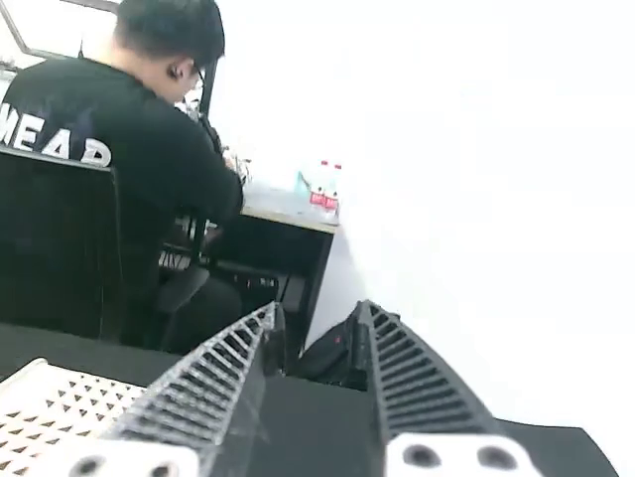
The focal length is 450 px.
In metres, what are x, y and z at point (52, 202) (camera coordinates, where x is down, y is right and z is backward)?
(-0.055, -0.413, -0.673)

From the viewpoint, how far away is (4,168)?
2.157ft

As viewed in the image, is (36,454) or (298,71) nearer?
(36,454)

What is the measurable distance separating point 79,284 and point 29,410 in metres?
0.338

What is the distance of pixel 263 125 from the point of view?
186.0 cm

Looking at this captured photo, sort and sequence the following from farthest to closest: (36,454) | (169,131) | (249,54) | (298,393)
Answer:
(249,54), (169,131), (298,393), (36,454)

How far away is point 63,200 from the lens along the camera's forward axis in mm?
672

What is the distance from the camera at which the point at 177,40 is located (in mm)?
778

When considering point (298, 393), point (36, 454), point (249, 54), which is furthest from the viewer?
point (249, 54)

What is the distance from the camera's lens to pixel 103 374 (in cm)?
51.1

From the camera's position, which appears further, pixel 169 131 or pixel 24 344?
pixel 169 131

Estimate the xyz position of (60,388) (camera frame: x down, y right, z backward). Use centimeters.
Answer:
(15.5, -27.9, -46.8)

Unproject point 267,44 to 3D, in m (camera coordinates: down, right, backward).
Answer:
(-0.763, -0.237, -1.761)

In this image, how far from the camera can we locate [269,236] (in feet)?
5.440

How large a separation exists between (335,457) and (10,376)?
35.5cm

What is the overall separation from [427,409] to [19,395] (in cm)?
50.0

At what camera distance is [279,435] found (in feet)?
1.570

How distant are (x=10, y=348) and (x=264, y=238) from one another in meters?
1.164

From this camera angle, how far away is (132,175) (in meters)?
0.749

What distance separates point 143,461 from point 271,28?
188.7 cm

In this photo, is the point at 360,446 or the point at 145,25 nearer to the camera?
the point at 360,446

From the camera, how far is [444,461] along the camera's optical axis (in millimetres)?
72

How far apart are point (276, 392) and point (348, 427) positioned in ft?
0.315
